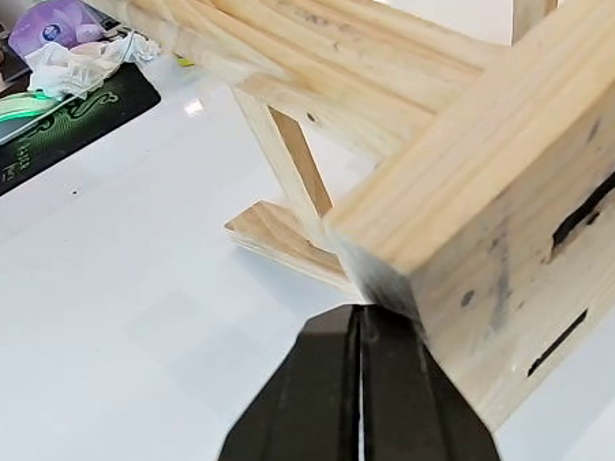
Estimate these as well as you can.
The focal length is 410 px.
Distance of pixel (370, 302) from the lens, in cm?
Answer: roughly 8.7 cm
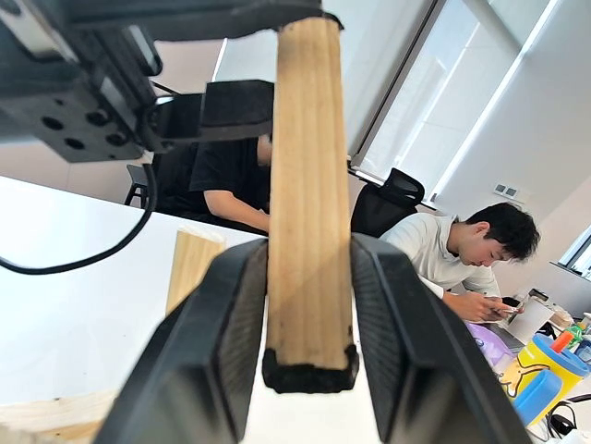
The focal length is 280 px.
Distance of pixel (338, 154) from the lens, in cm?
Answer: roughly 10.1 cm
